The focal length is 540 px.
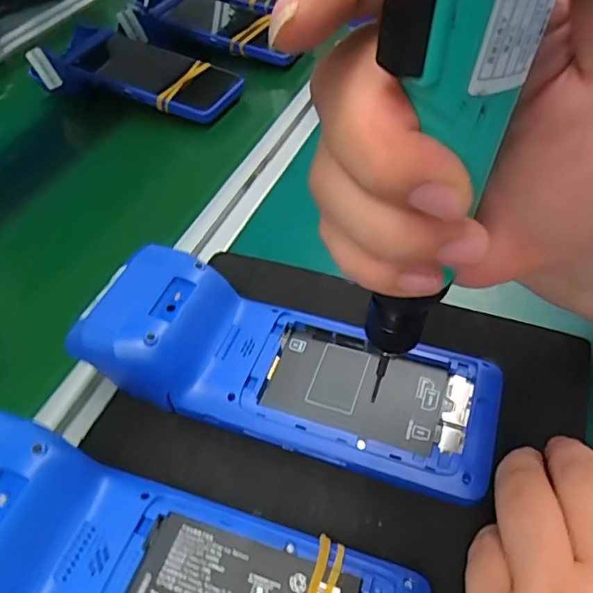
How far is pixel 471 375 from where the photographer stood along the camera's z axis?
0.287m

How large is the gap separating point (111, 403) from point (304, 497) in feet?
0.411

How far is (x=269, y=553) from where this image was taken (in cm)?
23.0

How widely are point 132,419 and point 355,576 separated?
150 millimetres

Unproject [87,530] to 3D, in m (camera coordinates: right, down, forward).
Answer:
(-0.091, 0.102, 0.236)

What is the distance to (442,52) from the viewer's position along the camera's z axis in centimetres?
11.7

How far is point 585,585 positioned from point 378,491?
0.362ft

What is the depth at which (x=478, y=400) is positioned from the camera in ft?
0.904

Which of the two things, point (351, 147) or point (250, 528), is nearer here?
point (351, 147)

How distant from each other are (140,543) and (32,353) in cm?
58.0

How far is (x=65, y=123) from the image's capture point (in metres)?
0.607

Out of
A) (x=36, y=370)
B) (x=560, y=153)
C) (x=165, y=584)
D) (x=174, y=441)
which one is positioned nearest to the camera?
(x=560, y=153)

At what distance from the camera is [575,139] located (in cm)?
14.5

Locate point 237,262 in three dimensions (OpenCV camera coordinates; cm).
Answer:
(-4.2, -2.4, 38.6)

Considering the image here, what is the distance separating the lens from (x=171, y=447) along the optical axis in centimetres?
29.0

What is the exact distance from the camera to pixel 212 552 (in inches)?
9.04

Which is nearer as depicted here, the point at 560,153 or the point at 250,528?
the point at 560,153

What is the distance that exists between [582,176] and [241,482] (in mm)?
205

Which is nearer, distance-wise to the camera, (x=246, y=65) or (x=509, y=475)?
(x=509, y=475)

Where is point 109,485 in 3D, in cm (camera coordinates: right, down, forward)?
(-8.7, 8.8, 25.2)

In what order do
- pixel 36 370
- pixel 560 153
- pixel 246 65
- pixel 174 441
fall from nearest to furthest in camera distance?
1. pixel 560 153
2. pixel 174 441
3. pixel 246 65
4. pixel 36 370

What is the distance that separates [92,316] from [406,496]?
184 mm

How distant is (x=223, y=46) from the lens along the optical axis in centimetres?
59.3
